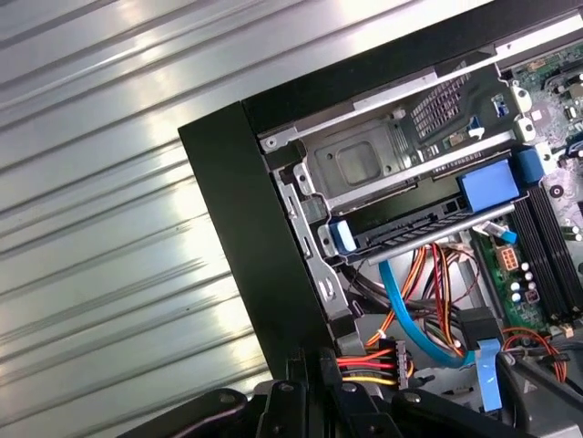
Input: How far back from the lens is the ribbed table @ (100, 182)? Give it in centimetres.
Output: about 36.2 centimetres
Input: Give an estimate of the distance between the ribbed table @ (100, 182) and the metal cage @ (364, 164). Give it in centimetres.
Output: about 26.5 centimetres
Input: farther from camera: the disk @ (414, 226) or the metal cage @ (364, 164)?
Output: the metal cage
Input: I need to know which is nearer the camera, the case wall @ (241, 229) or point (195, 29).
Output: the case wall @ (241, 229)
